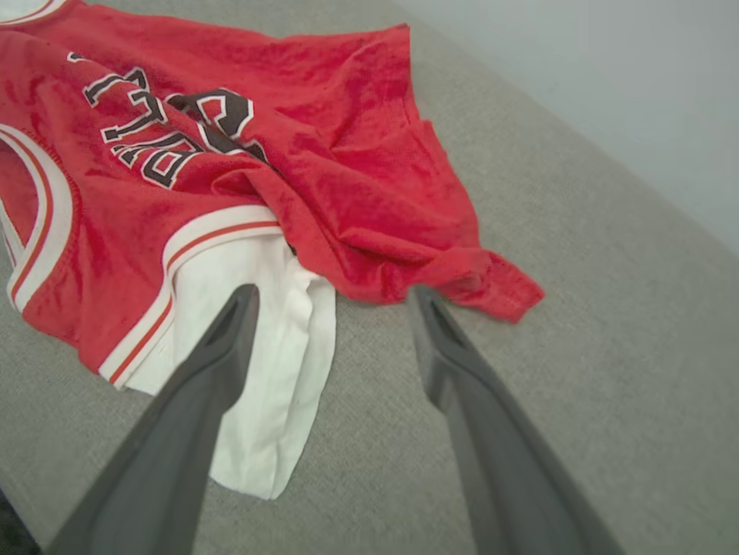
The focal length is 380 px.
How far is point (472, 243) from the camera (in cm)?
24.5
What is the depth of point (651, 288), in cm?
26.0
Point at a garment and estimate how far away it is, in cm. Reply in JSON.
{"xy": [178, 143], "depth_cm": 25.0}
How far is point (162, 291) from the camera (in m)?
0.216
